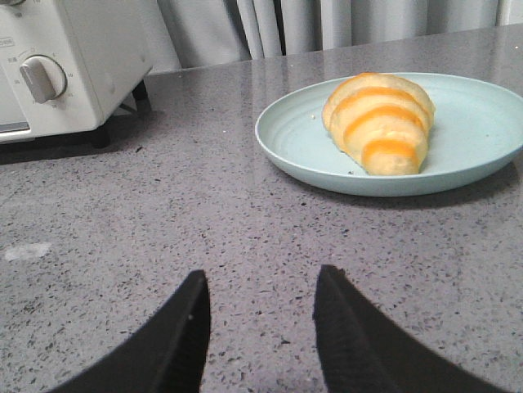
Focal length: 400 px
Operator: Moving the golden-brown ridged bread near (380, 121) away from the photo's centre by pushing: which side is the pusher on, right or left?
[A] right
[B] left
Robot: [B] left
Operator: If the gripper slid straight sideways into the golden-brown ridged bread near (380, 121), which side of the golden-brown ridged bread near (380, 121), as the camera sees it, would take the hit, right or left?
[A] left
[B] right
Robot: [A] left
